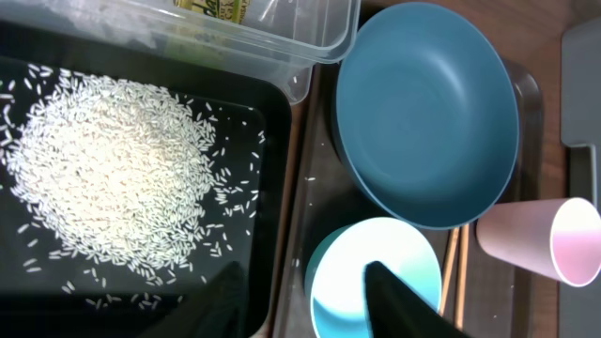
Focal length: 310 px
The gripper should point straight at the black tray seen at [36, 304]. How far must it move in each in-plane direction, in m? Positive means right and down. -0.179, 0.099
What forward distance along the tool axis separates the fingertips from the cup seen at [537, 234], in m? 0.145
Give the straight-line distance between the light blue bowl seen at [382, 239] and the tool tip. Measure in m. 0.198
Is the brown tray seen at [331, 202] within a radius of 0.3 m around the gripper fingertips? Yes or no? yes
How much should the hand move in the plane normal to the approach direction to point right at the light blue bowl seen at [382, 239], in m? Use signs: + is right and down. 0.073, 0.106
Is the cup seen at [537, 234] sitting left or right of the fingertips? right
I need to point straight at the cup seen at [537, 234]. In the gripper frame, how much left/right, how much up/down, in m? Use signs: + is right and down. 0.208, 0.097
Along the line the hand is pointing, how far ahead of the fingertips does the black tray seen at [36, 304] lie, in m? 0.071
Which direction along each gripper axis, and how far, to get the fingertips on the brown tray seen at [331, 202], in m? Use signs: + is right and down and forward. 0.026, 0.078, 0.168
